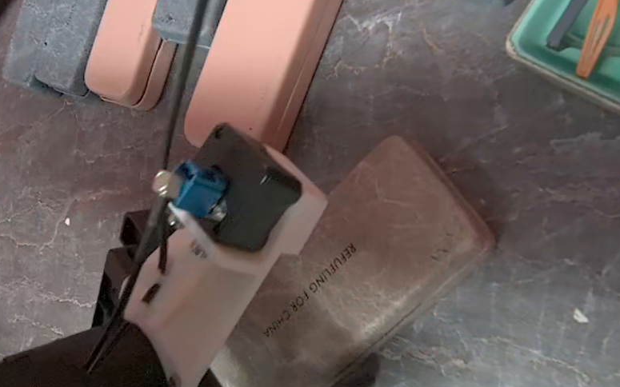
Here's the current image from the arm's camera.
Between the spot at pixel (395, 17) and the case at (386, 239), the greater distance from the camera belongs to the spot at pixel (395, 17).
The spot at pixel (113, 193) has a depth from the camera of 0.426 m.
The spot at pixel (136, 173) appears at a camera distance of 0.415 m.
